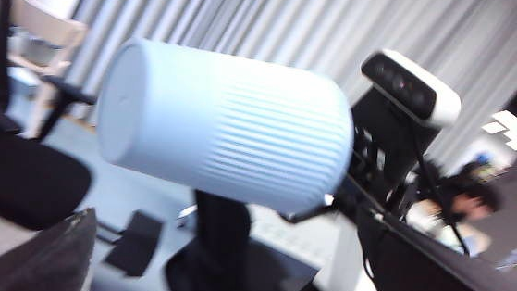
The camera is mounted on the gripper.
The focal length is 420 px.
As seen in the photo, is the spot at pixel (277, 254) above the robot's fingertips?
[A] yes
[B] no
B
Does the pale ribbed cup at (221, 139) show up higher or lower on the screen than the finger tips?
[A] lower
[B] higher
B
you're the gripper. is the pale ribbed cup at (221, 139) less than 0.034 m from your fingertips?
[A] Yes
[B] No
B
